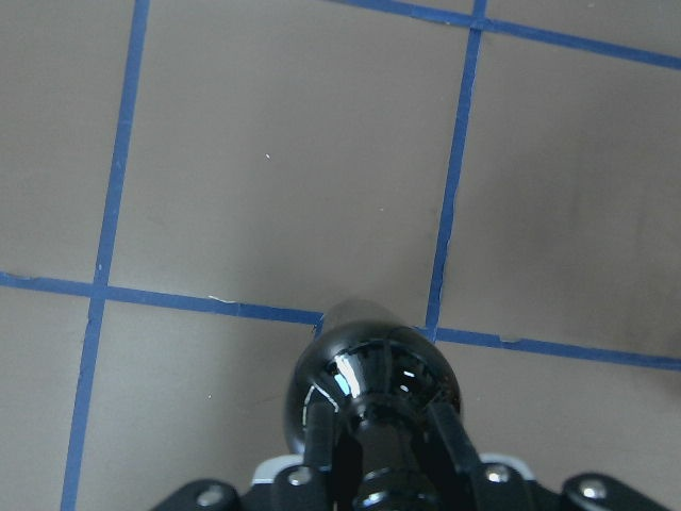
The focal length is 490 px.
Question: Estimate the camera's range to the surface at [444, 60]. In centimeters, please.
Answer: 37.1 cm

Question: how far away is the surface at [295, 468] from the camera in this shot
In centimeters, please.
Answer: 11.5 cm

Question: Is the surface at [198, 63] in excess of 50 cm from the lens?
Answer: Nope

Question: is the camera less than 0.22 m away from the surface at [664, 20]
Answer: Nope

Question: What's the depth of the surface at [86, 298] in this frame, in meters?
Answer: 0.348 m

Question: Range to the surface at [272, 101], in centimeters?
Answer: 35.9 cm

